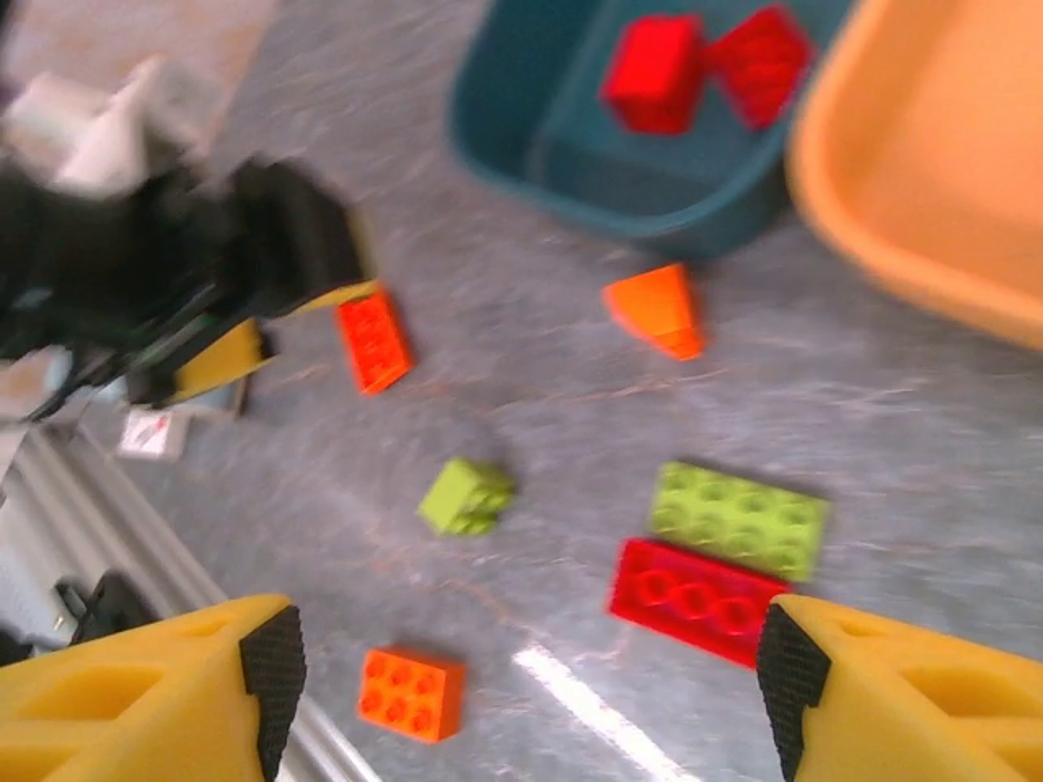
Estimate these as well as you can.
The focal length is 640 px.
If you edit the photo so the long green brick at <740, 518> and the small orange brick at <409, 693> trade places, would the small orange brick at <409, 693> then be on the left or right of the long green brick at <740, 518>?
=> right
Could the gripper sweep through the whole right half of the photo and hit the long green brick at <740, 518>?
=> yes
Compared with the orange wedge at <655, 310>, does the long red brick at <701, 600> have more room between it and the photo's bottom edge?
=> no
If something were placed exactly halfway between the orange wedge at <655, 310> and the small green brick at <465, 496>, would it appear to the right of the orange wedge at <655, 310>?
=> no
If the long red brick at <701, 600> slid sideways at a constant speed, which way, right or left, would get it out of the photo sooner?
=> right
